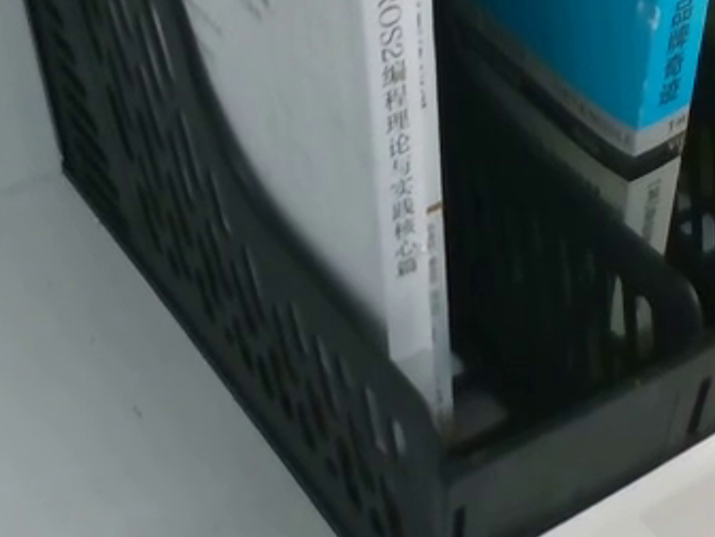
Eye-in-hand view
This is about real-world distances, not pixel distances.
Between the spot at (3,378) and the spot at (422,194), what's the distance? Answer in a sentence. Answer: I'd say 21 centimetres.
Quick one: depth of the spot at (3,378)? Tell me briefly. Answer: 45 centimetres, roughly.
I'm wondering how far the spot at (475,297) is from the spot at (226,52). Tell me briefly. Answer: Close to 14 centimetres.
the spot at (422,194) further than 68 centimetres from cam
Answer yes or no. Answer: No.
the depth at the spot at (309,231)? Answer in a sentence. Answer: It's 34 centimetres away.
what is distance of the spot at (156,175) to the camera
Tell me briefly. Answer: About 42 centimetres.
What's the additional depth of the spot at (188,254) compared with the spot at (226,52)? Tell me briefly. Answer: 9 centimetres behind.
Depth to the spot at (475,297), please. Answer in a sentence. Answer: It's roughly 44 centimetres from the lens.
